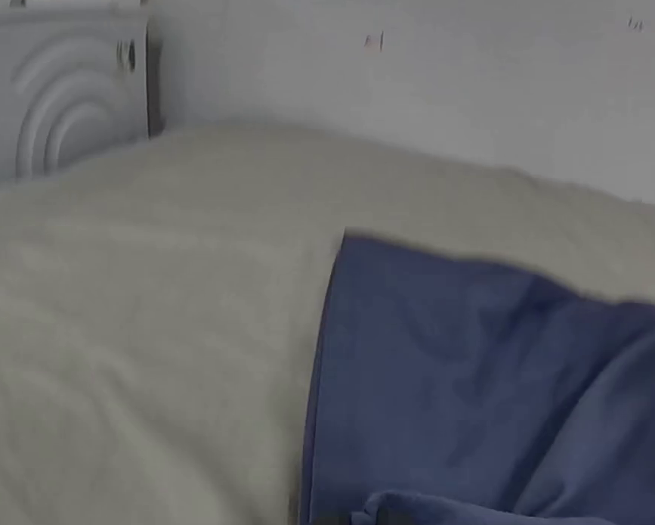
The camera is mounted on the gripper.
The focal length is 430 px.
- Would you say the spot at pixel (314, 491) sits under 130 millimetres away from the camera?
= No
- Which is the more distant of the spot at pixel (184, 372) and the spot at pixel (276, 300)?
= spot at pixel (276, 300)
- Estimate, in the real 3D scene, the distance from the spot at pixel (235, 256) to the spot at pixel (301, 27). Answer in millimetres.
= 877
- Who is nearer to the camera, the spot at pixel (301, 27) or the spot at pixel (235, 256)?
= spot at pixel (235, 256)
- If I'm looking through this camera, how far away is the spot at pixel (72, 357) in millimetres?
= 262
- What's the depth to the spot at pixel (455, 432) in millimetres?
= 226
